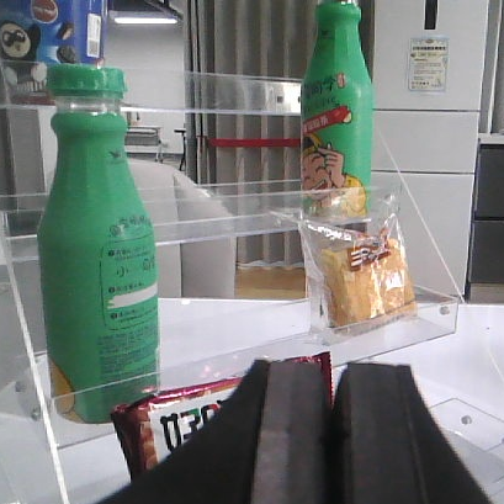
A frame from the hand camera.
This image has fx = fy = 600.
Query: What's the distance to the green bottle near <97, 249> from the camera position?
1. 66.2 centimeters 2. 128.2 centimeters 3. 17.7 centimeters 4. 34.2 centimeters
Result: 4
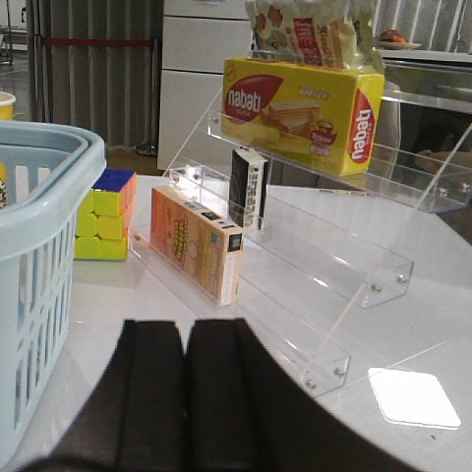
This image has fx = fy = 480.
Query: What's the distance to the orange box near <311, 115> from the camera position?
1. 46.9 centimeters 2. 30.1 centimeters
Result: 1
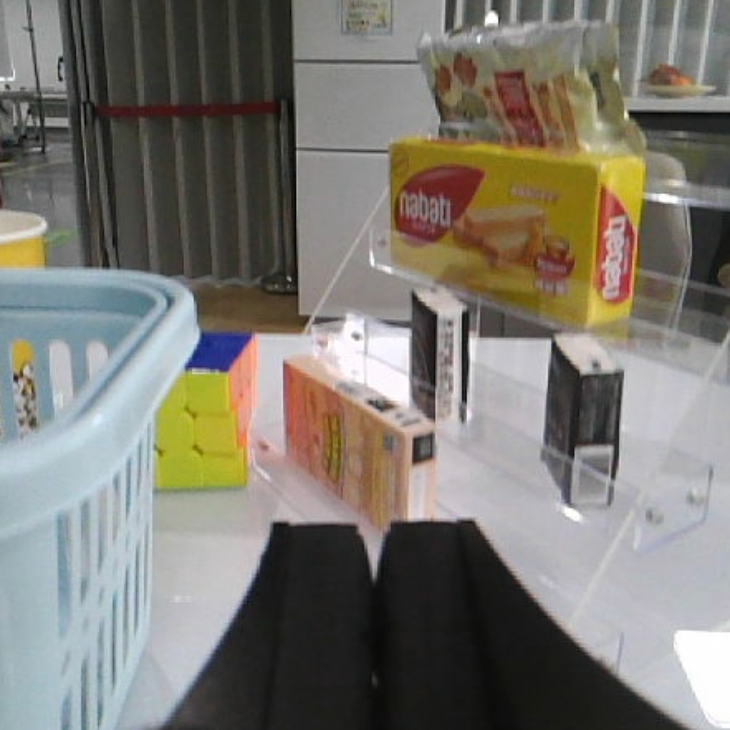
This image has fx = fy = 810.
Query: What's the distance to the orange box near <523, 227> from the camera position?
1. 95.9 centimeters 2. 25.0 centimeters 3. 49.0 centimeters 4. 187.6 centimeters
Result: 3
